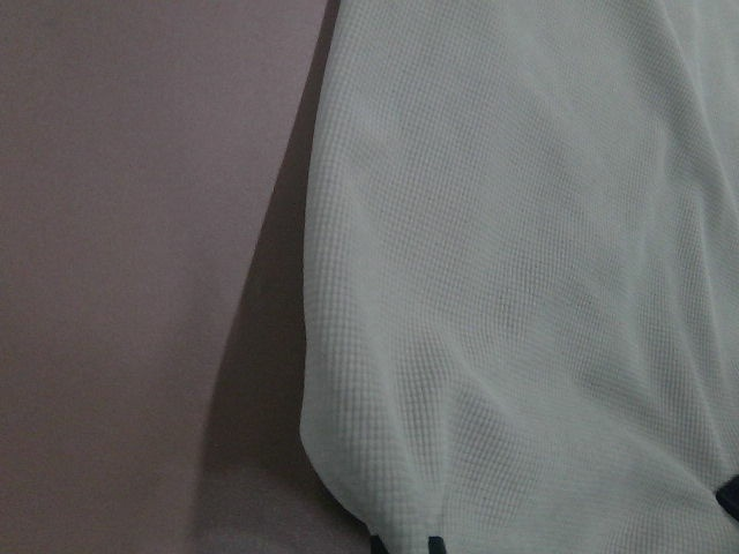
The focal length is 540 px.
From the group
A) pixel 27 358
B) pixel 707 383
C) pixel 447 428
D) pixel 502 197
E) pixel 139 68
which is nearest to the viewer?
pixel 27 358

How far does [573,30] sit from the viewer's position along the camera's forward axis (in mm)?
250

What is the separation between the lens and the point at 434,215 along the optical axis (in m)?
0.199

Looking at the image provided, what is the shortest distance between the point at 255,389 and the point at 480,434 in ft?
0.266

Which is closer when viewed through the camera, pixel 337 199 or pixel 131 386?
pixel 131 386

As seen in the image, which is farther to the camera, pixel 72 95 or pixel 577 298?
pixel 577 298

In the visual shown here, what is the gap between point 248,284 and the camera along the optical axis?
0.540ft

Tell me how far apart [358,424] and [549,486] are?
104 millimetres

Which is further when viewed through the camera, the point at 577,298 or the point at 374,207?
the point at 577,298

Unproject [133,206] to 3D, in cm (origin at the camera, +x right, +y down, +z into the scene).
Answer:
(-6.7, -2.1, 15.1)

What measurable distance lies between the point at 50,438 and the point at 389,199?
0.408ft

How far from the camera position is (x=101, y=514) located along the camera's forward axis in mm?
140

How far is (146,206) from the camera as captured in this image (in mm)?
153

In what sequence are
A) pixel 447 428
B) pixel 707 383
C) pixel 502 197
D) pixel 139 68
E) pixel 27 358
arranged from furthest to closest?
pixel 707 383 > pixel 502 197 > pixel 447 428 > pixel 139 68 > pixel 27 358

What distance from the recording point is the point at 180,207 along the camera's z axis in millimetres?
158

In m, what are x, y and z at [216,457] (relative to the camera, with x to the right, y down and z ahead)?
(-0.044, 0.051, 0.156)

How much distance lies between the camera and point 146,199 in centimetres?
15.3

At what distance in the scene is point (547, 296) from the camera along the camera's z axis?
0.223 m

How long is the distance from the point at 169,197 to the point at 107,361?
0.160 ft

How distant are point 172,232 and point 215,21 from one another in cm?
7.0

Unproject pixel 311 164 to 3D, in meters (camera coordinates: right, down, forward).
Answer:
(-0.019, -0.038, 0.175)

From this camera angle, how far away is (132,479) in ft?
0.474

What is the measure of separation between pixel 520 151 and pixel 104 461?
0.188 meters
